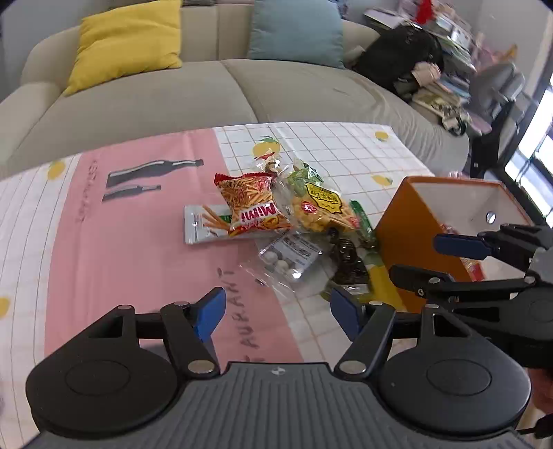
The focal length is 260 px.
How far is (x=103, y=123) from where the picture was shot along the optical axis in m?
0.476

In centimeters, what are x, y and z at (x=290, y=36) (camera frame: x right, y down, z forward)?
(5.4, -82.1, 86.9)

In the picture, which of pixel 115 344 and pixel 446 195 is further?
pixel 446 195

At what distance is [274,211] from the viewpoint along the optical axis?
30.7 cm

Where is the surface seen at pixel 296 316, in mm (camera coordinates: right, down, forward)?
(20, 95, 272)

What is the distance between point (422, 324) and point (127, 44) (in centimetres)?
105.1

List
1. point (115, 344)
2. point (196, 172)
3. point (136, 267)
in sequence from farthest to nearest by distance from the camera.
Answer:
1. point (196, 172)
2. point (136, 267)
3. point (115, 344)

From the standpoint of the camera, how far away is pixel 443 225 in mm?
402

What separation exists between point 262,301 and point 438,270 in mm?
197

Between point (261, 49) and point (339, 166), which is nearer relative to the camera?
point (339, 166)

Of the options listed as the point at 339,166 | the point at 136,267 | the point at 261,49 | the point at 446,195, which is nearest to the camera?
the point at 136,267

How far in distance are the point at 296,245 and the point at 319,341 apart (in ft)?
0.389

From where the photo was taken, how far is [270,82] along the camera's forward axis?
717 mm

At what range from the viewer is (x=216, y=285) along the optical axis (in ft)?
0.922

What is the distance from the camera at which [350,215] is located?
1.126ft

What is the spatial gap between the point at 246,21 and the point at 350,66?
0.533 metres

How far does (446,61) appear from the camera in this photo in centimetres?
87.2

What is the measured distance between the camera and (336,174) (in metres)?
0.450

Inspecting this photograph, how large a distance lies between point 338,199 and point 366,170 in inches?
6.65

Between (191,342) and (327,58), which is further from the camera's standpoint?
(327,58)

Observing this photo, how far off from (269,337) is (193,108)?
0.538m

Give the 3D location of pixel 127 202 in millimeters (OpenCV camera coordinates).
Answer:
(-223, -41, 337)

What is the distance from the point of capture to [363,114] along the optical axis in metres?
0.685
